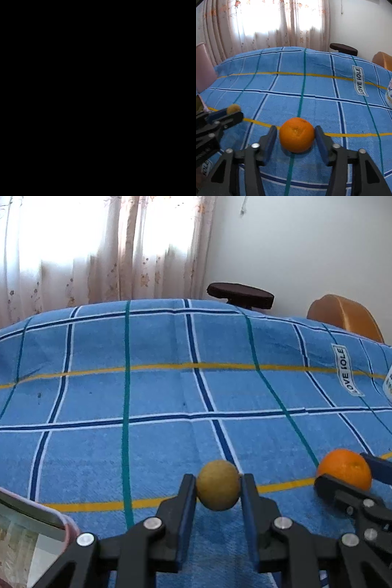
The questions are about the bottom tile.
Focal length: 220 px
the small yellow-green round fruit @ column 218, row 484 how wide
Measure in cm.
2.3

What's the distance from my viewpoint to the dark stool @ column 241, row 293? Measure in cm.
163.2

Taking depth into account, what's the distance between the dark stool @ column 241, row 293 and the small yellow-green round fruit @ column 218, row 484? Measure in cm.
190.9

